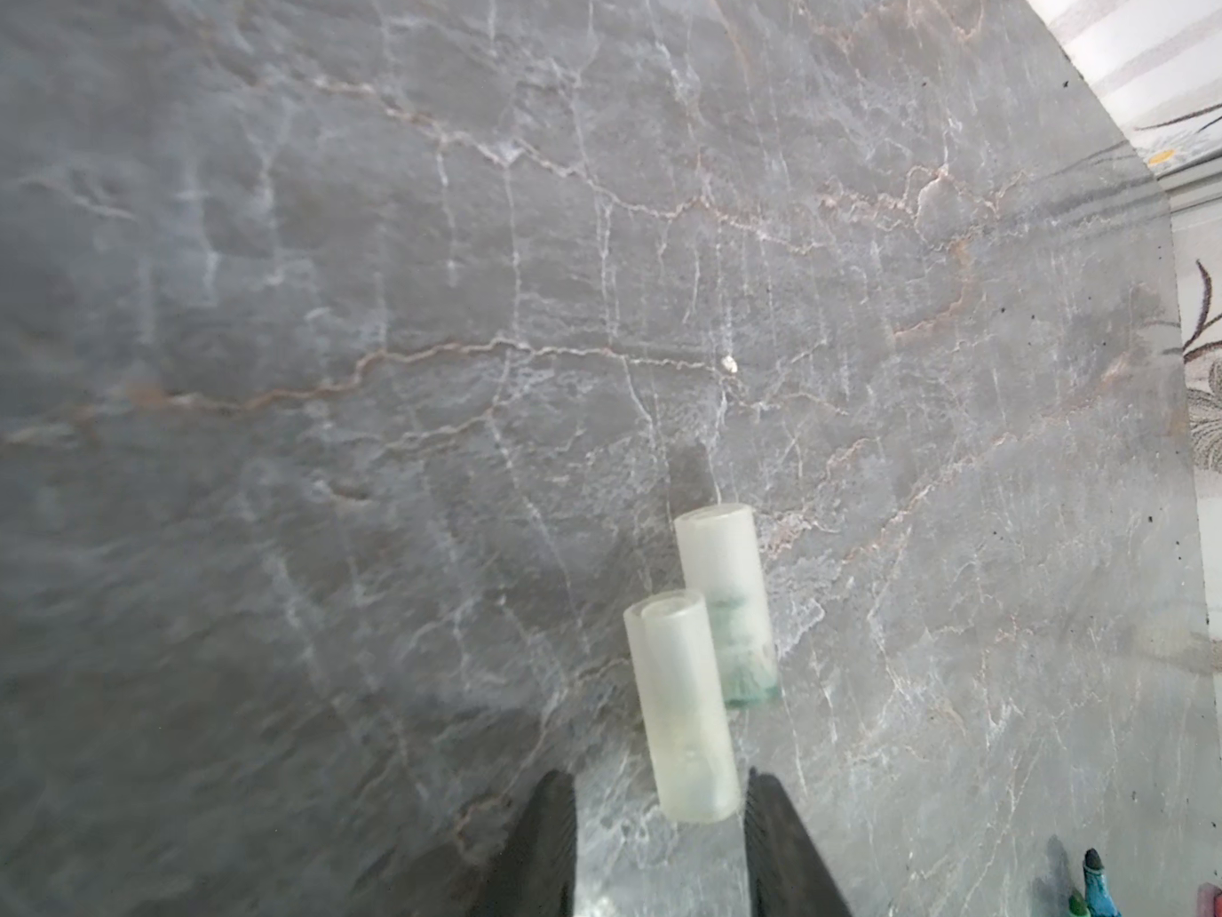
- distance from camera to the translucent whitish pen cap @ (670, 638)? Tell me briefly.
- 104 mm.
- The translucent whitish pen cap @ (670, 638) — how wide is it in reality? Answer in a sentence.
- I'd estimate 14 mm.
